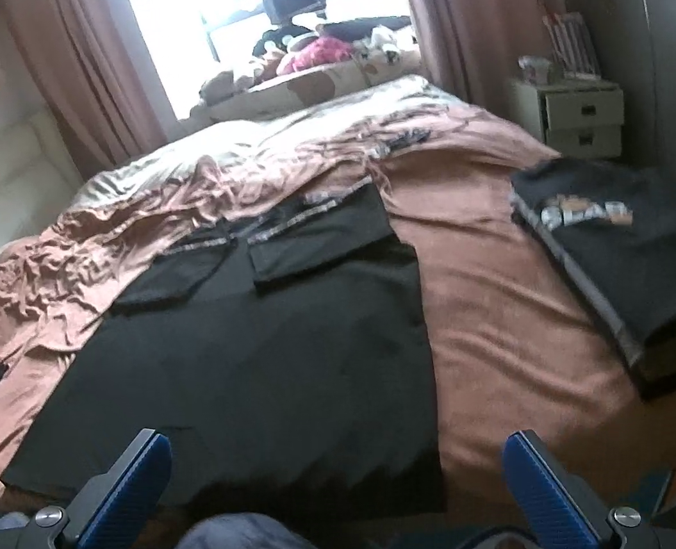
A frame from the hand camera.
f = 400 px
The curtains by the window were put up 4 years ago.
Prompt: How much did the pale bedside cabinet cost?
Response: The photo can't show that.

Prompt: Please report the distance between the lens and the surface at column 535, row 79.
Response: 1.43 metres

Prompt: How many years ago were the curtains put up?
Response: 4 years ago.

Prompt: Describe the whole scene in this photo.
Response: A bed with a rumpled pinkish-brown cover has a black garment spread out on it and another folded dark garment with a printed design to the right. Behind it are a bright window with soft items piled on the sill, pinkish curtains and a pale bedside cabinet. Two blue-padded gripper jaws show at the bottom.

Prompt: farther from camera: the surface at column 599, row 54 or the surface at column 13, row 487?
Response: the surface at column 599, row 54

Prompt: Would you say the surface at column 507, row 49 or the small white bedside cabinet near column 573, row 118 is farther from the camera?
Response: the surface at column 507, row 49

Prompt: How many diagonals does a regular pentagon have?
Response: Five.

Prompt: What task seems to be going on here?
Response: Folding clothes on a bed.

